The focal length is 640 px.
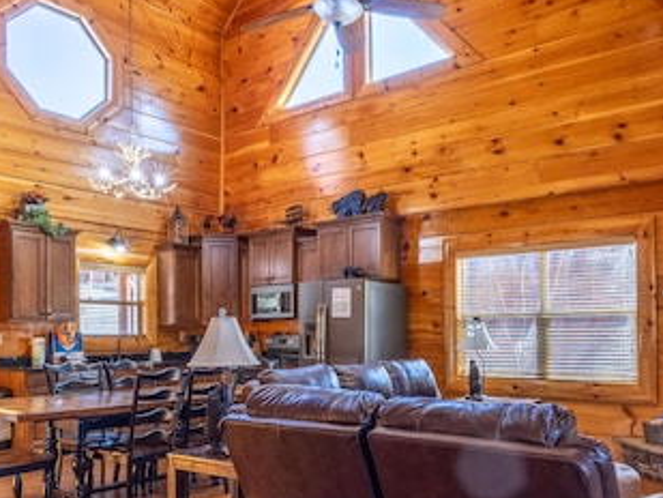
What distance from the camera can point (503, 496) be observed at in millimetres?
1841

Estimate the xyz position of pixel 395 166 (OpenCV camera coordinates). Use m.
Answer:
(0.72, -0.87, 7.20)

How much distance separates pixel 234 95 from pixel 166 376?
5.38m

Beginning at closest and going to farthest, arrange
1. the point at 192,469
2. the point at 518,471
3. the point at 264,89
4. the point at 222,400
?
the point at 518,471 < the point at 192,469 < the point at 222,400 < the point at 264,89

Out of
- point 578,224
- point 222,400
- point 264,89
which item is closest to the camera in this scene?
point 222,400

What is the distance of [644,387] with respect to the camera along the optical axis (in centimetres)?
537

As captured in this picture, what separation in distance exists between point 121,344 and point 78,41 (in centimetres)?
344

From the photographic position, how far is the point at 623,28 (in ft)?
18.9

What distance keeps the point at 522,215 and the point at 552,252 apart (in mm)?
467

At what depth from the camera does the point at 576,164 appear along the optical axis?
19.3 ft

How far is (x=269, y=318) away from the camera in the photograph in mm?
7801

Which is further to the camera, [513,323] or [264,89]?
[264,89]

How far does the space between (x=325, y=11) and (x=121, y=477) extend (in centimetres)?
410

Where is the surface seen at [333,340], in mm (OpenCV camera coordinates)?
(31, 978, 6687)

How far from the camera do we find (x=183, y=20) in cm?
863

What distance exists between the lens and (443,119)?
22.6 ft

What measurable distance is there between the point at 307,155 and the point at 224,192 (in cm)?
149

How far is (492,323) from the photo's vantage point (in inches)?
251

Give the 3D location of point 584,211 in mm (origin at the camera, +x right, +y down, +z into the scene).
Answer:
(2324, -322, 5888)

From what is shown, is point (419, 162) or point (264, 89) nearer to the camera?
point (419, 162)

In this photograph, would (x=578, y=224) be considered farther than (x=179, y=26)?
No

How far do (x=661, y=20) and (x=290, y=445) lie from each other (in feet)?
16.6

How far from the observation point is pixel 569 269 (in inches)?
234
